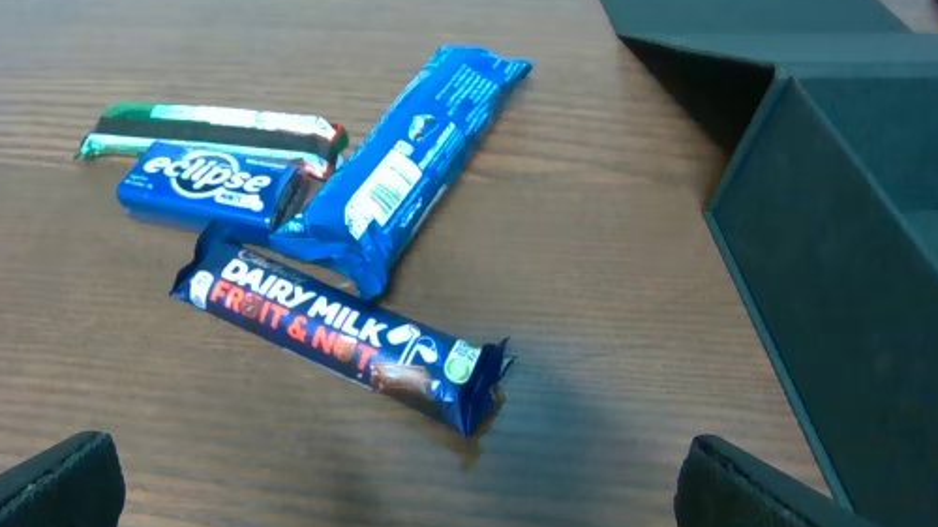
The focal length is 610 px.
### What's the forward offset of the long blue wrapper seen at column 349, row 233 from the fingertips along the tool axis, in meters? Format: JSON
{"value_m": 0.148}

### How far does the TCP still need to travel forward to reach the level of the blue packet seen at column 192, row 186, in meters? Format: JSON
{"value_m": 0.194}

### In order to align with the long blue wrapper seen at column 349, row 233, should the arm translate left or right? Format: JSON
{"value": "left"}

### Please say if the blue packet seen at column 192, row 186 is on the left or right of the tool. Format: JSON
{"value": "left"}

